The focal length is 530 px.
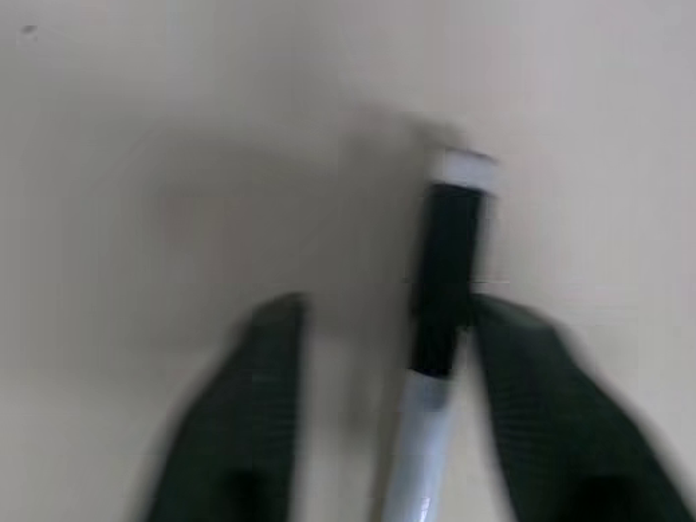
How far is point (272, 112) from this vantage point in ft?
0.34

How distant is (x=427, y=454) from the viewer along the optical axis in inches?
4.00

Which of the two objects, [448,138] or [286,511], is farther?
[448,138]

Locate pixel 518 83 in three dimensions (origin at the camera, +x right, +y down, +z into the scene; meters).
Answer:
(0.034, -0.035, 0.105)

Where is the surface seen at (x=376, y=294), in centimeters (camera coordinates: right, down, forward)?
(0.5, 0.6, 10.2)

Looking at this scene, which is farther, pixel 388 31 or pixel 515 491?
pixel 388 31

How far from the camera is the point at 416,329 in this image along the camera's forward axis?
0.10 meters

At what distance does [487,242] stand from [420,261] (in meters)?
0.01

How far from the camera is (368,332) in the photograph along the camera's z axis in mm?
103

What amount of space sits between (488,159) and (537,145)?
0.01m

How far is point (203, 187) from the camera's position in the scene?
0.10m

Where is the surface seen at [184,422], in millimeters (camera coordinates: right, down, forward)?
(-23, 23, 73)

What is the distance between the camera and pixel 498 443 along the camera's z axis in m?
0.09

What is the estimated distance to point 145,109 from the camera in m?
0.10

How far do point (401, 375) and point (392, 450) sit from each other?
1.5cm

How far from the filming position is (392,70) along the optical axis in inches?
4.11

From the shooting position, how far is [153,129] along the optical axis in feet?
0.33

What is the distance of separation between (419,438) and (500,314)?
2.9 cm

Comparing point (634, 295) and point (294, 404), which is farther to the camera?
point (634, 295)

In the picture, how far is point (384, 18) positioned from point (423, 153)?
0.092 feet
